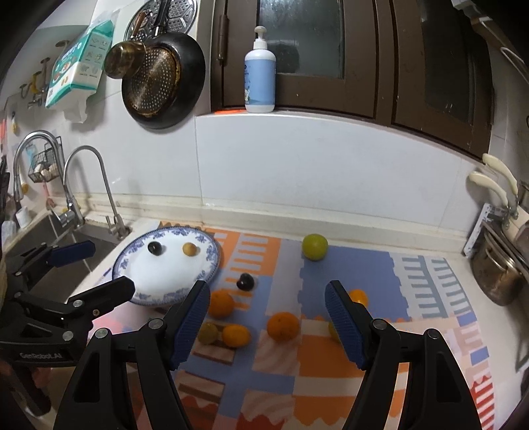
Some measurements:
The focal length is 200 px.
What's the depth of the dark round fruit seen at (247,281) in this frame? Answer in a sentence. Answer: Along the camera's viewing axis, the dark round fruit seen at (247,281) is 11.9 inches out.
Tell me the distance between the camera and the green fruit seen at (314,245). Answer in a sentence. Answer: The green fruit seen at (314,245) is at a depth of 13.8 inches.
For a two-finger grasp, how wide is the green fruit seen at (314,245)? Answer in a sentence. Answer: A gripper closing on the green fruit seen at (314,245) needs an opening of about 1.8 inches.
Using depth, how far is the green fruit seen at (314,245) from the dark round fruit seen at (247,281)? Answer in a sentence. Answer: The real-world distance between the green fruit seen at (314,245) and the dark round fruit seen at (247,281) is approximately 5.3 inches.
